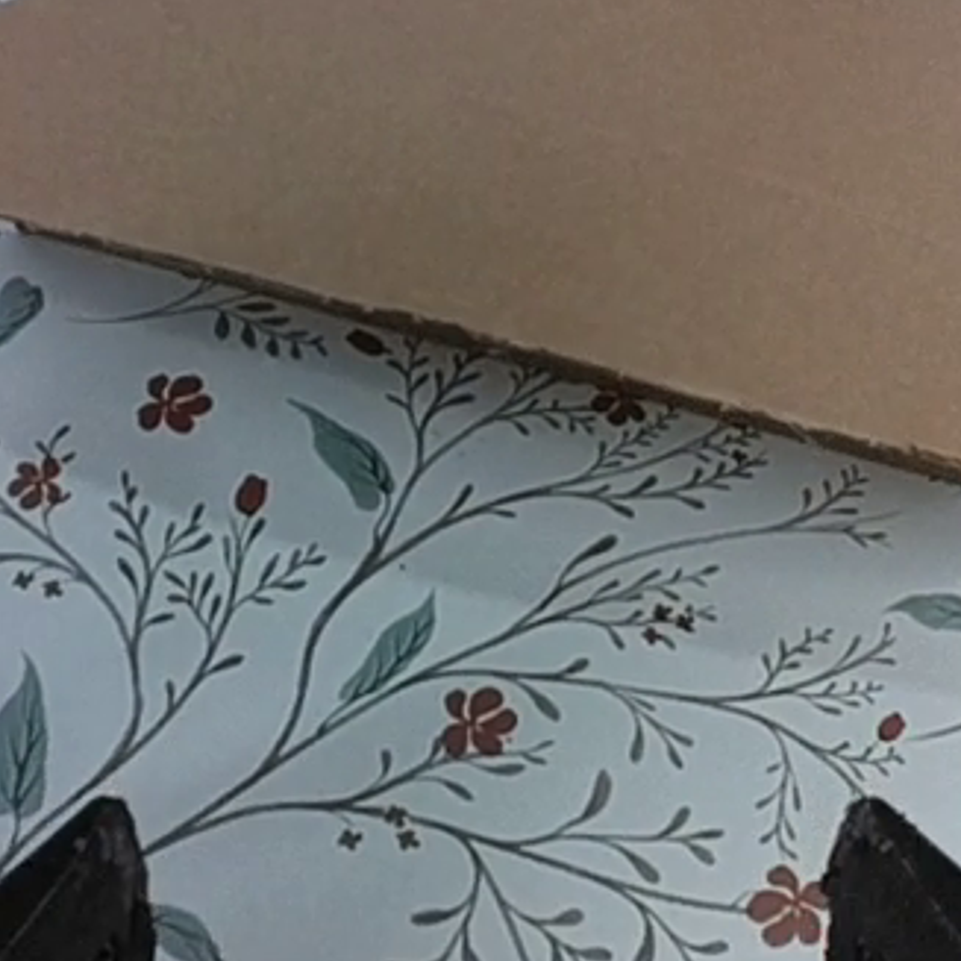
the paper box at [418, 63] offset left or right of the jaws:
left: 1.5 centimeters
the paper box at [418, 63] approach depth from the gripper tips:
14.3 centimeters
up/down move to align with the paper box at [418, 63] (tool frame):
up: 5.6 centimeters
